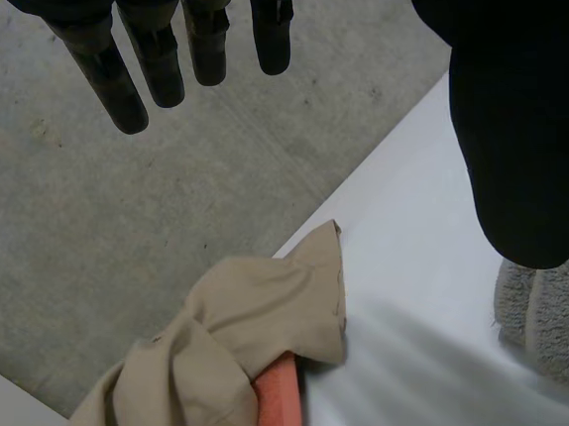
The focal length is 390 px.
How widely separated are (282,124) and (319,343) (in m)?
0.458

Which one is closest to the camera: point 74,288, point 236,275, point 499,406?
point 499,406

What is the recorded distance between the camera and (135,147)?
0.632 meters

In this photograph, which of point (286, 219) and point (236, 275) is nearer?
point (236, 275)

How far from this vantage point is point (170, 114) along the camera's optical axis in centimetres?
64.2

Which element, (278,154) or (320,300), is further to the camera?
(278,154)

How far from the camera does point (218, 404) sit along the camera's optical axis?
284 millimetres

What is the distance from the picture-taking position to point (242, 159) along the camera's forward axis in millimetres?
679

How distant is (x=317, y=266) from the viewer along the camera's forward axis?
18.89 inches

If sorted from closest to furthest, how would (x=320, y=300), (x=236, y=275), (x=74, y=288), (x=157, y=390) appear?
(x=157, y=390), (x=320, y=300), (x=236, y=275), (x=74, y=288)

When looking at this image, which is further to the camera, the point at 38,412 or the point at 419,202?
the point at 38,412

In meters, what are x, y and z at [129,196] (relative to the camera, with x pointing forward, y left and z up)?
(0.635, 0.254, 0.027)

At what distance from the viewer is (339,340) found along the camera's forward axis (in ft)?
1.065

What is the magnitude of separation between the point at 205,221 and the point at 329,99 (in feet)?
1.028

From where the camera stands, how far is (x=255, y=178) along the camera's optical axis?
2.257 feet

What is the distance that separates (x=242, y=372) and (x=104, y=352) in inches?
17.98

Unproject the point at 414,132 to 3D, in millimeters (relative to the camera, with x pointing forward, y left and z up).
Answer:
(638, -213, 132)

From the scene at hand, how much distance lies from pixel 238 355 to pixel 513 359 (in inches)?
8.42

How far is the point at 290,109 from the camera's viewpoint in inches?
27.35

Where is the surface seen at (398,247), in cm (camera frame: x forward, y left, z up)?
(40.3, -11.8, -3.6)

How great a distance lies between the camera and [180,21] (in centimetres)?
63.2

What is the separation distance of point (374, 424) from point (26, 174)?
601mm

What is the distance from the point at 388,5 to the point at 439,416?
2.355 ft
